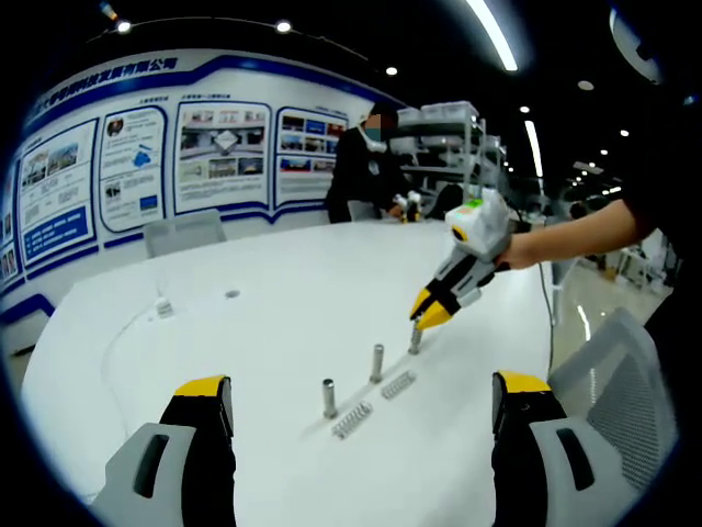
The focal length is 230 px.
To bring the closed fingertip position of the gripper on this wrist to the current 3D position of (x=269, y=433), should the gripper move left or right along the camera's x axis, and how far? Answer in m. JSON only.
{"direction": "left", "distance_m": 0.099}

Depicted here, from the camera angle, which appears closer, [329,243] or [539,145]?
[329,243]

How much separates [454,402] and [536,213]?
5.354 metres

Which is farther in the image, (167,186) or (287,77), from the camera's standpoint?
(287,77)

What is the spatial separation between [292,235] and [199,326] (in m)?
0.766

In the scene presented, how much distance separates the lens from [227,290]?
498 millimetres

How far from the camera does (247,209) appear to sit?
2.014m

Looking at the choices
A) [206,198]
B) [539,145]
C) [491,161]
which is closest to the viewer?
[206,198]

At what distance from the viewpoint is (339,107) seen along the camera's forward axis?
231.2 cm

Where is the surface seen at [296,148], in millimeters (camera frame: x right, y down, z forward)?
(-643, -1271, 2162)

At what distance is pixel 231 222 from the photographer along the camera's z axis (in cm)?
194.7

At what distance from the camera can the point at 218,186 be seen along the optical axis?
174.1 cm

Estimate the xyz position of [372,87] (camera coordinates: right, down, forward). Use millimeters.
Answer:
(207, -2545, 2520)

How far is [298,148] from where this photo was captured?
217.7 centimetres

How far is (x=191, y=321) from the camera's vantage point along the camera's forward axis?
0.365 m

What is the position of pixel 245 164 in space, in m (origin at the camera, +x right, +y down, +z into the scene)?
(-1.060, -0.990, 1.848)

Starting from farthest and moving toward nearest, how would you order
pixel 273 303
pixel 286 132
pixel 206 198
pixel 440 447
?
pixel 286 132 → pixel 206 198 → pixel 273 303 → pixel 440 447

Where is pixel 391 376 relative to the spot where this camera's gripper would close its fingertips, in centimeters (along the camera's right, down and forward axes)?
(4.2, 8.6, 17.4)

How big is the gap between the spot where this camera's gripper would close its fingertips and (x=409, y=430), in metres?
0.158

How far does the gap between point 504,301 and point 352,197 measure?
1219 mm

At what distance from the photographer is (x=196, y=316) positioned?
1.246ft

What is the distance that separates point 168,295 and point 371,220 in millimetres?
1356

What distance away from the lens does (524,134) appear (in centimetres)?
331.1

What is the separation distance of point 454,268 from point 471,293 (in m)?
0.055

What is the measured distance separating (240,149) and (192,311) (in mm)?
1960

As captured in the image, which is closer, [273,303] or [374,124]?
[273,303]

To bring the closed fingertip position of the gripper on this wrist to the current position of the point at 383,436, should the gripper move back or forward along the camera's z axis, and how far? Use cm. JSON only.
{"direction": "forward", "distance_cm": 8.4}
